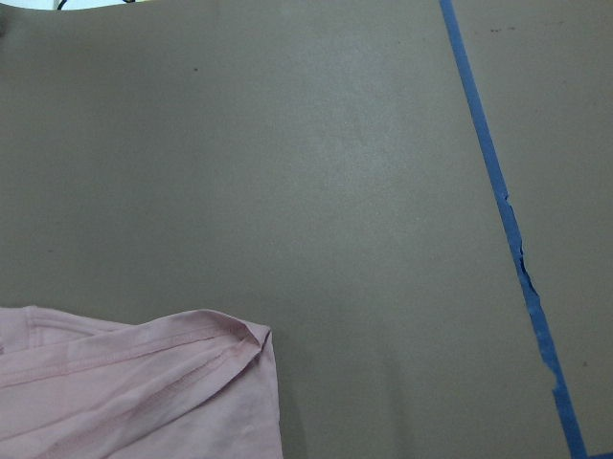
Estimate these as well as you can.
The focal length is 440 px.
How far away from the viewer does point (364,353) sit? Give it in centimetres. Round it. 29
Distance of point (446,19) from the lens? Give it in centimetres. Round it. 37
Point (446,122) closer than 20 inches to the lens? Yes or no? yes
